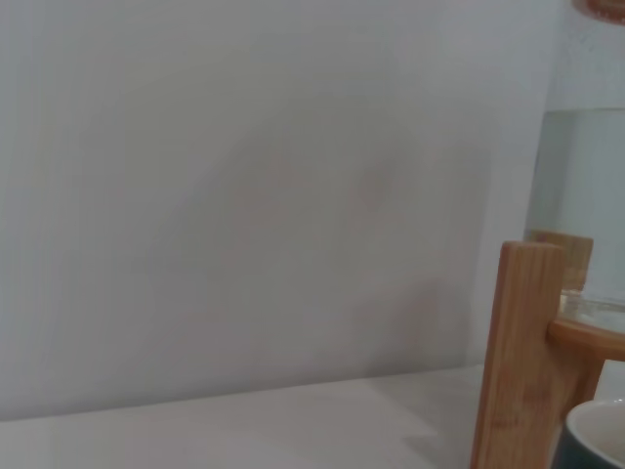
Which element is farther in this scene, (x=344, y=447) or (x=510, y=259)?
(x=344, y=447)

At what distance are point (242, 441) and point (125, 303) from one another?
0.118 meters

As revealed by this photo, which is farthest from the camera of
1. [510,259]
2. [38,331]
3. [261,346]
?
[261,346]

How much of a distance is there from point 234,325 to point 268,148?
0.432ft

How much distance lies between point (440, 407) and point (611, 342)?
0.177m

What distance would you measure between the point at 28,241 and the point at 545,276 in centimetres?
29.6

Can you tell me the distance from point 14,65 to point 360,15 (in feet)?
0.754

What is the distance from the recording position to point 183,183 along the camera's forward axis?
1.294ft

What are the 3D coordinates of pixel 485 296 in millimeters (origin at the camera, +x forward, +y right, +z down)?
(557, 168, 55)

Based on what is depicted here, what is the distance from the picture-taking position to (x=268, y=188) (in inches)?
16.70

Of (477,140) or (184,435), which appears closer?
(184,435)

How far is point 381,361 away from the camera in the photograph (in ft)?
1.676

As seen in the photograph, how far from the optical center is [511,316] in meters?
0.316

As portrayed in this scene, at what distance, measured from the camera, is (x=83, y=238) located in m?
0.373

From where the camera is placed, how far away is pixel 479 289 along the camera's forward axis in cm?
55.1

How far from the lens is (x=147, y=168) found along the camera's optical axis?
0.381 metres

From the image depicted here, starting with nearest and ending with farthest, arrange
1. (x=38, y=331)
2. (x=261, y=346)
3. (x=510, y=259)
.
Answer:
1. (x=510, y=259)
2. (x=38, y=331)
3. (x=261, y=346)

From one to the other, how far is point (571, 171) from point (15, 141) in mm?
316

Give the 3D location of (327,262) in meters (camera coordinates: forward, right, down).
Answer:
(0.463, 0.017, 0.020)

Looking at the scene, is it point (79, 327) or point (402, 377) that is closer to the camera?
point (79, 327)

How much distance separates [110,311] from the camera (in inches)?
15.40

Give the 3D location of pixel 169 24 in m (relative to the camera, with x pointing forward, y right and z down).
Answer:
(0.367, -0.083, -0.130)

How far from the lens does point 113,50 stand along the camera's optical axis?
0.356 m
